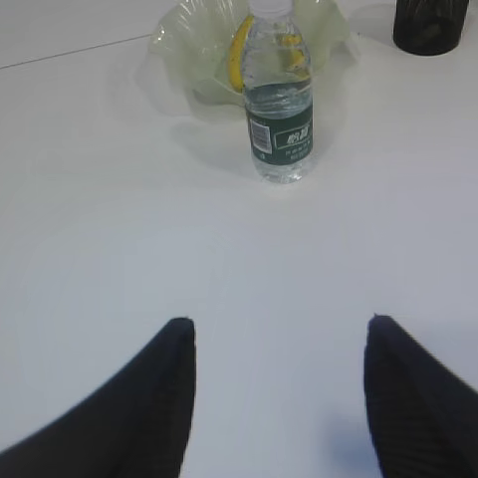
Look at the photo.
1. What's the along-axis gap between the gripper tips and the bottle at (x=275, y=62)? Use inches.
Approx. 11.7 inches.
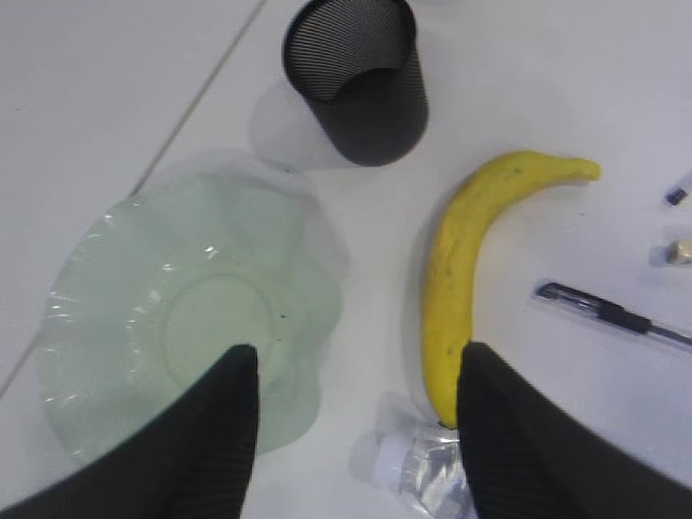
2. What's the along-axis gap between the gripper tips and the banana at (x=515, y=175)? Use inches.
Approx. 9.5 inches.
